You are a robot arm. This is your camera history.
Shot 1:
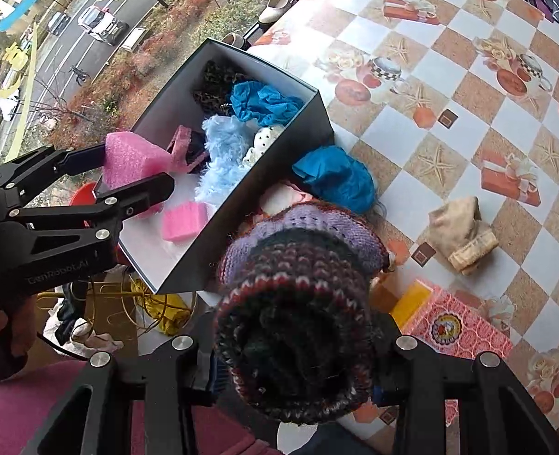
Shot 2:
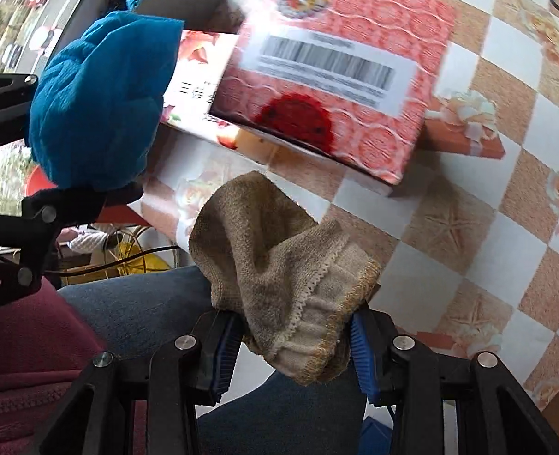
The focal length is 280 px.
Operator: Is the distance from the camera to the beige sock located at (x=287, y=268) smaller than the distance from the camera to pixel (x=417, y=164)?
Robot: yes
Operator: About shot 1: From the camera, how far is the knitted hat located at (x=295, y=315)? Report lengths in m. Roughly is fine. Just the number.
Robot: 0.07
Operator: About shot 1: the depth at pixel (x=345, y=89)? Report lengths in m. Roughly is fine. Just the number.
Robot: 0.35
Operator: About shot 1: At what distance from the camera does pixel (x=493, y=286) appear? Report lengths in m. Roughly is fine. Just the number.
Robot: 0.26
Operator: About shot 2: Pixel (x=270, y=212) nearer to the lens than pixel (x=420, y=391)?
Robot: no
